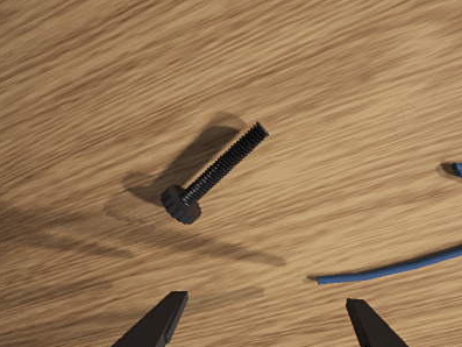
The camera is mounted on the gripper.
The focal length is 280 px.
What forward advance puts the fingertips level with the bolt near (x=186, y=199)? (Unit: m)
0.014 metres
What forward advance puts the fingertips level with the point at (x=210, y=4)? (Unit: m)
0.032 metres
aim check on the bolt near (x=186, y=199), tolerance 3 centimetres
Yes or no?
no
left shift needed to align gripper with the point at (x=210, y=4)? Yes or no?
yes
